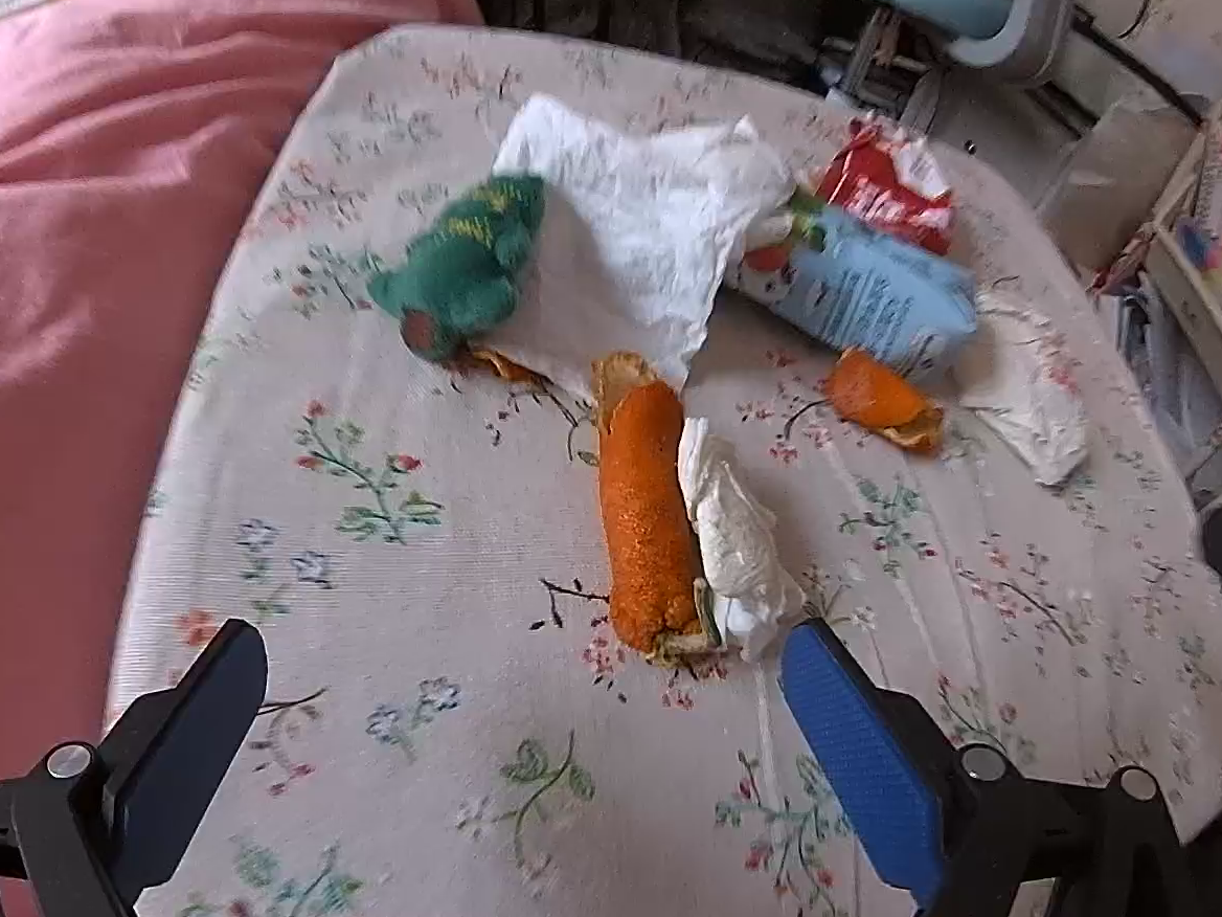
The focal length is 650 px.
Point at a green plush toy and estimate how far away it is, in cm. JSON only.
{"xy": [468, 263], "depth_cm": 18.1}
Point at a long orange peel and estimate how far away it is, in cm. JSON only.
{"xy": [642, 509], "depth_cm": 16.0}
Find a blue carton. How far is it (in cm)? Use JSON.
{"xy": [876, 299], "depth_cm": 20.9}
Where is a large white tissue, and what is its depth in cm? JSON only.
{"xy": [646, 226], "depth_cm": 19.6}
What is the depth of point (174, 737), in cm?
7.4
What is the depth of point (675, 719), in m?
0.15
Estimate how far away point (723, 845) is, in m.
0.13
